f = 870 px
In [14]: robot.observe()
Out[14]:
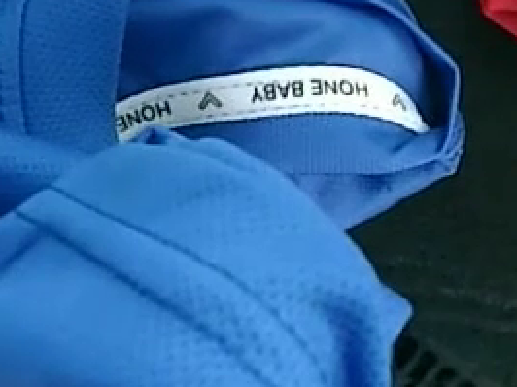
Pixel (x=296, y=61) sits nineteen centimetres from the camera.
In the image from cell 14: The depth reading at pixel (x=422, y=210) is twenty-four centimetres.
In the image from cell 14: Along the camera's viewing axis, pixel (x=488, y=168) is twenty-four centimetres out.
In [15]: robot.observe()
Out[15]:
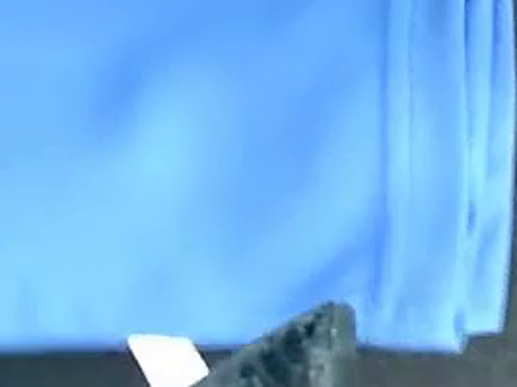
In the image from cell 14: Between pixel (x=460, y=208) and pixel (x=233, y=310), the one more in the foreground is pixel (x=233, y=310).
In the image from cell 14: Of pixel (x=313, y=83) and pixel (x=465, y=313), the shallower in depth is pixel (x=313, y=83).
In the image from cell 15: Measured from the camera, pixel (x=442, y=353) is twenty-one centimetres away.
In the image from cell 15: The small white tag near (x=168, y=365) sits twenty-one centimetres from the camera.
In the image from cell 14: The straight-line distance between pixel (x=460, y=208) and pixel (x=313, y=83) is seven centimetres.
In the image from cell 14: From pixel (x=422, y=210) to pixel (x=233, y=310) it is fourteen centimetres.
